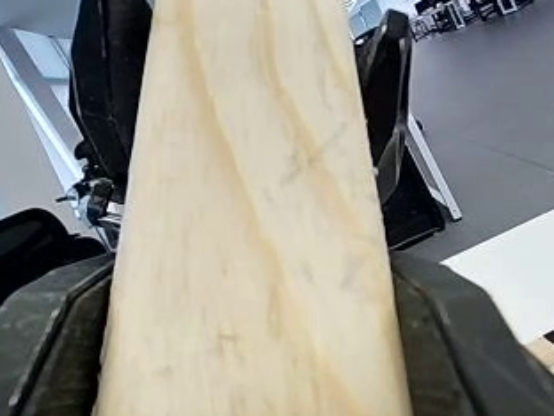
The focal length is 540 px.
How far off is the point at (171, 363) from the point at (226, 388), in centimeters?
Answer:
roughly 0.8 centimeters
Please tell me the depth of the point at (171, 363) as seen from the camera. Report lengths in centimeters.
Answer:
Approximately 6.9 centimeters.
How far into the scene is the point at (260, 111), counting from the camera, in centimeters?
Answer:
Around 9.2 centimeters.
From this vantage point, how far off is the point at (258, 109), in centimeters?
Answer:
It's about 9.3 centimeters away.
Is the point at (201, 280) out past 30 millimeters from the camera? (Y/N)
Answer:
Y
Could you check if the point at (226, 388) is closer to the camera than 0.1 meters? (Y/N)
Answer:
Y
